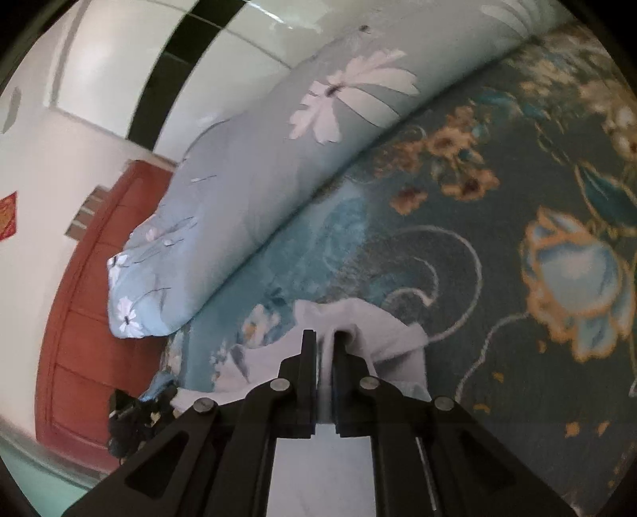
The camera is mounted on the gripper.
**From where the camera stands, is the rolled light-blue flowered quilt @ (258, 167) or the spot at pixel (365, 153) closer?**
The spot at pixel (365, 153) is closer to the camera.

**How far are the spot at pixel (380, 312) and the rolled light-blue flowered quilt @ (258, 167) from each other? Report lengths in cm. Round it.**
roughly 29 cm

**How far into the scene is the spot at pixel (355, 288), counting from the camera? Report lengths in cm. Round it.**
19 cm or so.

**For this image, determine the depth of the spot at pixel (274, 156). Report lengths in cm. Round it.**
Depth: 30 cm.

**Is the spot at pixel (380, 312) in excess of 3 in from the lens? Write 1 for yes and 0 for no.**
1

